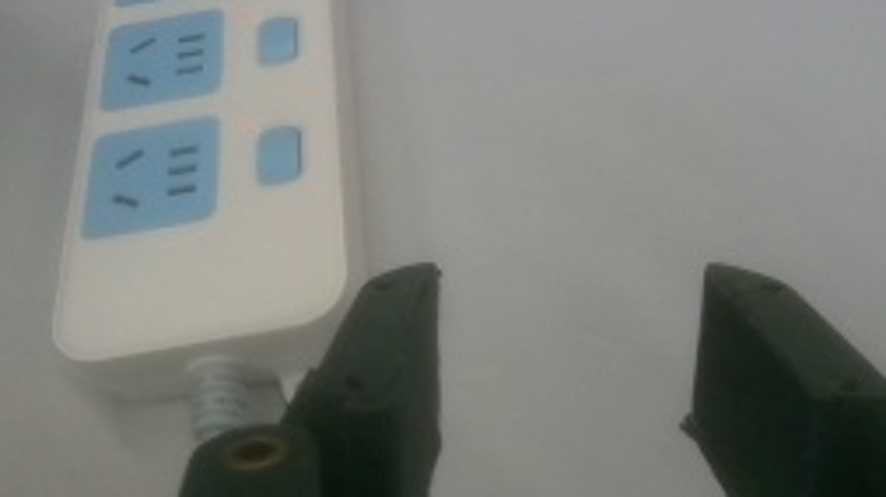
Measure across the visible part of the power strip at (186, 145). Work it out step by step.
Real size ≈ 7.2 cm
Edges: (78, 154), (347, 134)
Size in the image = sqrt((347 - 78)^2 + (154 - 134)^2) = 270 px
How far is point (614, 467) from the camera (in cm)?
18.0
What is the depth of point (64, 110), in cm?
24.9
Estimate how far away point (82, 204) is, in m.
0.19
